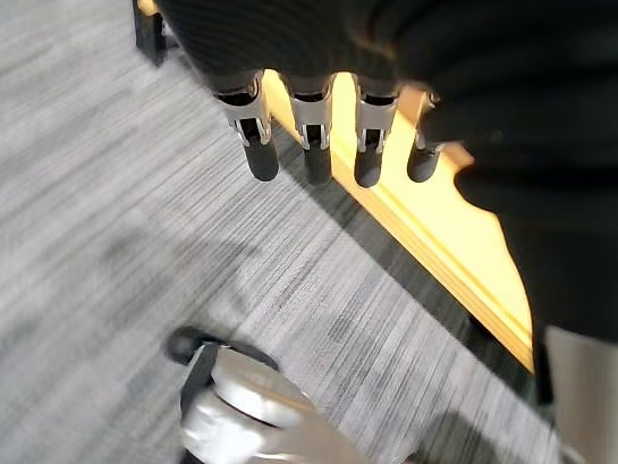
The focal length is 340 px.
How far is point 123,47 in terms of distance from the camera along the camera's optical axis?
616 millimetres

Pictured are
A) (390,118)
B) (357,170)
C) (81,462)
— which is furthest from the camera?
(81,462)

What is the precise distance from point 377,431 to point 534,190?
2.126 feet

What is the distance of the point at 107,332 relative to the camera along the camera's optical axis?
50.0cm

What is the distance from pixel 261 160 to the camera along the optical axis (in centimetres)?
16.0

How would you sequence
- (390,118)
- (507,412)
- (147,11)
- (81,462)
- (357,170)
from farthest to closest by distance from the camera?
(507,412), (147,11), (81,462), (357,170), (390,118)

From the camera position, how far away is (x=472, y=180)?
62 millimetres

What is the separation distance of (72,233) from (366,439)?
0.564 meters

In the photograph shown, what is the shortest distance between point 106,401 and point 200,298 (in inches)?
6.81

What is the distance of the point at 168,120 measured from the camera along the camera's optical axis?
606mm

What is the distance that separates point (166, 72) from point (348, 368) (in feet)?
1.995

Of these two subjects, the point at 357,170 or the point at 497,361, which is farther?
the point at 497,361

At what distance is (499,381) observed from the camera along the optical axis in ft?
2.333

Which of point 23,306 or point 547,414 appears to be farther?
point 547,414

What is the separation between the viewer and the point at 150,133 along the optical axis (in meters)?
0.591

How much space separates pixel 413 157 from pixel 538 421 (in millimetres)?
869

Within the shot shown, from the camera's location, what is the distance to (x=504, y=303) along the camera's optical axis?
50.2 cm

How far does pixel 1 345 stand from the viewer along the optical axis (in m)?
0.460

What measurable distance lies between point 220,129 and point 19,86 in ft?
0.938

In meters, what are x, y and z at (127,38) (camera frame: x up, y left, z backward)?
(0.331, 0.307, -0.624)

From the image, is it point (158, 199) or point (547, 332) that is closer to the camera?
point (547, 332)

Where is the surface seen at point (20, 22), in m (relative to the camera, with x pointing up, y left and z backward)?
(0.326, 0.446, -0.576)

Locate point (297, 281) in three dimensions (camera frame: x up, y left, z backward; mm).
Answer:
(-88, 17, -606)
